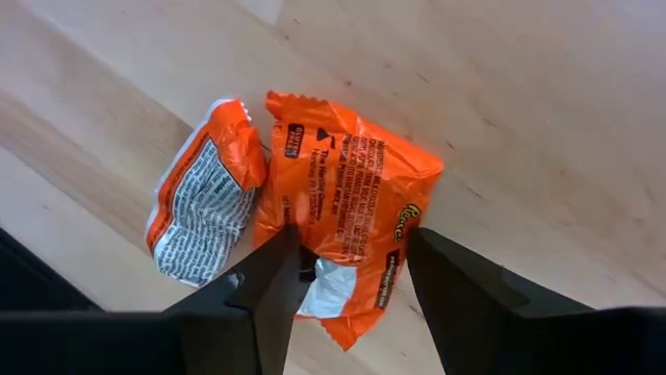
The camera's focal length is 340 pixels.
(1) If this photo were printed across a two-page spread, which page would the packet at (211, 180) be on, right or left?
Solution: left
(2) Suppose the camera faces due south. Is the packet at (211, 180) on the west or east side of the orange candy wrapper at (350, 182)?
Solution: east
